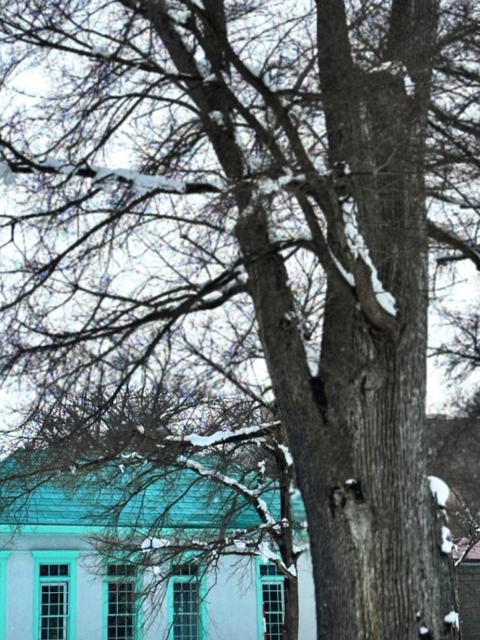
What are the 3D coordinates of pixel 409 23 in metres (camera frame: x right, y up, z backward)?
(1.57, 2.74, -9.69)

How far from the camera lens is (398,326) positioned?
31.6 feet

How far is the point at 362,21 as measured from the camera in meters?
9.40

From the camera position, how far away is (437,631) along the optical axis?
9.10 m

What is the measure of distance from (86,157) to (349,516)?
399cm

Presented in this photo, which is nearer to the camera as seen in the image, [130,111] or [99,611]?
[130,111]

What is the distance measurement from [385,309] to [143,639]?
55.9 feet

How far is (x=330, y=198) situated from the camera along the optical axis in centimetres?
860

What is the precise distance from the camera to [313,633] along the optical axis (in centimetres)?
2672

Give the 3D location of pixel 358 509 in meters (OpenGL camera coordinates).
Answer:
(1.03, -1.64, -9.23)

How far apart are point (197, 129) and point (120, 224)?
1.18m

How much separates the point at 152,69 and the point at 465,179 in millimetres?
2994

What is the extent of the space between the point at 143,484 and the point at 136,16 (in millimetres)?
8876

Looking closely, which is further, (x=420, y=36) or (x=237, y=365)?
(x=237, y=365)

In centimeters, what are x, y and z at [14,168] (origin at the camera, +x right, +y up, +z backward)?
(-200, 135, -922)

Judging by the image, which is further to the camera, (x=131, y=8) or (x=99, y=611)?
(x=99, y=611)

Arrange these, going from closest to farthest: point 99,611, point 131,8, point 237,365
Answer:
point 131,8, point 237,365, point 99,611

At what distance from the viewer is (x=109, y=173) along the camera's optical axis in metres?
8.91

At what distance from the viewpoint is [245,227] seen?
924 cm

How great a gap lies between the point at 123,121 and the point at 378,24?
250cm

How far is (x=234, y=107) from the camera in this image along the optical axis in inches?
361

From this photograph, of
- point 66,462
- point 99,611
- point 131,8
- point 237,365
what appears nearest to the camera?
point 131,8

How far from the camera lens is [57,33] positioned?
9.14 metres
